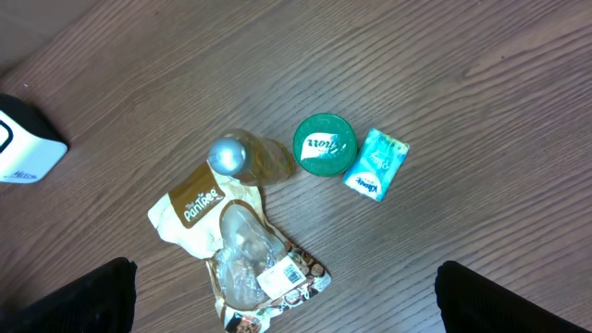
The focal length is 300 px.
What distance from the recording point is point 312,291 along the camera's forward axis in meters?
0.37

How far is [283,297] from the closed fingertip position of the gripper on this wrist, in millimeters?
300

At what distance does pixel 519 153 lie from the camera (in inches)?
13.65

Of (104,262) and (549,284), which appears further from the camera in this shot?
(104,262)

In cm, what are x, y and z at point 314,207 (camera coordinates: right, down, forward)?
(2.7, 5.5, 38.9)

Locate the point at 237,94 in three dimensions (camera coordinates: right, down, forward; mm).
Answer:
(-77, -96, 411)

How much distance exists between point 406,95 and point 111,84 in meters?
0.42

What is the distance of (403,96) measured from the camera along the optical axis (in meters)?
0.37

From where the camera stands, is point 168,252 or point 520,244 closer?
point 520,244

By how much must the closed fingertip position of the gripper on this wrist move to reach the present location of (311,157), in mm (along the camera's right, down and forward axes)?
(18, -42, 208)

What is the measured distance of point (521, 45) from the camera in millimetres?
348

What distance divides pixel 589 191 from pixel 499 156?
0.323ft

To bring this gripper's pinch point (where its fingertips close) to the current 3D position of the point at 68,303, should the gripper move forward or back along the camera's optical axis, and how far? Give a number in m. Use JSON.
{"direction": "back", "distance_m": 0.028}

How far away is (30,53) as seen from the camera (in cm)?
47.3

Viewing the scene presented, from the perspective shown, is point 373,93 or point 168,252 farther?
point 168,252

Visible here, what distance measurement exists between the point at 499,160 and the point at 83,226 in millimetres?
580

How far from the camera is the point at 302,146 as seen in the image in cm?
30.4

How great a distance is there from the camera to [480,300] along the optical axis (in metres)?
0.07

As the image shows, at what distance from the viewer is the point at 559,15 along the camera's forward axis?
13.44 inches

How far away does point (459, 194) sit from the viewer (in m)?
0.36

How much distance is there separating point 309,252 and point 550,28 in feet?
1.28

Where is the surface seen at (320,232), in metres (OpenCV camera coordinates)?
(0.035, 0.087, 0.388)

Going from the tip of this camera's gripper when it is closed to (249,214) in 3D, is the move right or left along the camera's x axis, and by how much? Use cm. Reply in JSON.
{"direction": "left", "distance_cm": 5.4}

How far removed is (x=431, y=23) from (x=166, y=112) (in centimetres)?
37.2

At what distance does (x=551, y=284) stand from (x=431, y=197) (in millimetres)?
162
